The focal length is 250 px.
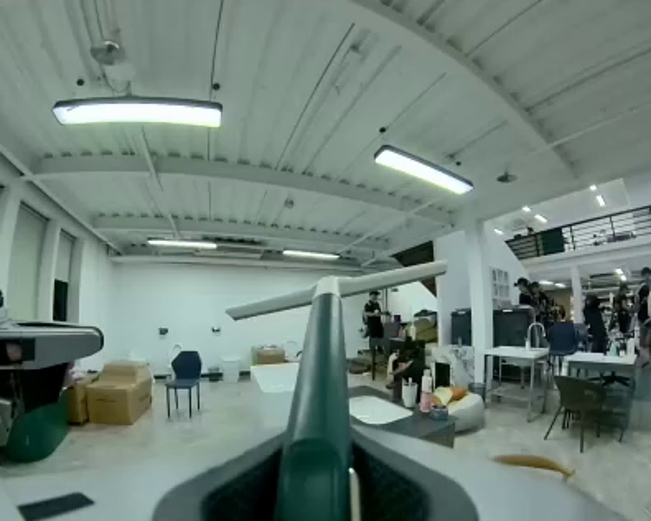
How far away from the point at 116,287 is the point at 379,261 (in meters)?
6.08

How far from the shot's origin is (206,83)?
1582 millimetres

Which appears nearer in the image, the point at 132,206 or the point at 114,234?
the point at 132,206

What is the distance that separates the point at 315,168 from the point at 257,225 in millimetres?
1928

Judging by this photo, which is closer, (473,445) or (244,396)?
(473,445)

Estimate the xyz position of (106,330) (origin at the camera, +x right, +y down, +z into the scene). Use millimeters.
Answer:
(-4431, 1254, 3895)

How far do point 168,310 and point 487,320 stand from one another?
5.94 metres

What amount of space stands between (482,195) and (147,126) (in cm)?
412.4

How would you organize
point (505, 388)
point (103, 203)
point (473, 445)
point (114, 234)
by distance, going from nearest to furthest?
point (473, 445)
point (505, 388)
point (103, 203)
point (114, 234)

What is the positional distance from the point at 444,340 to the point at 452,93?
3693 millimetres

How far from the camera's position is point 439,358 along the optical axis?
323.5 cm

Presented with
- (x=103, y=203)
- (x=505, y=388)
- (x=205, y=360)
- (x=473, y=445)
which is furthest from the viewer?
(x=205, y=360)

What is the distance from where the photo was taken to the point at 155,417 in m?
2.44

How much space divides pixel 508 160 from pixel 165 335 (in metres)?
6.50

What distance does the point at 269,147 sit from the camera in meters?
2.43

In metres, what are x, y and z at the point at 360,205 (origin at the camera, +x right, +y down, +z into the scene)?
(0.524, -0.847, 3.803)

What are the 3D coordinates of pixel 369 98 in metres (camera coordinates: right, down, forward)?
(0.350, -1.297, 1.847)

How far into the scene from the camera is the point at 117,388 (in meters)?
2.18

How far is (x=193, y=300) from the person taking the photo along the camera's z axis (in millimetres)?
5012

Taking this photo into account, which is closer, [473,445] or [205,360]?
[473,445]

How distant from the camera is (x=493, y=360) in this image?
306.0 cm

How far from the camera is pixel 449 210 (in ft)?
12.84

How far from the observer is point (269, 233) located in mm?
4445
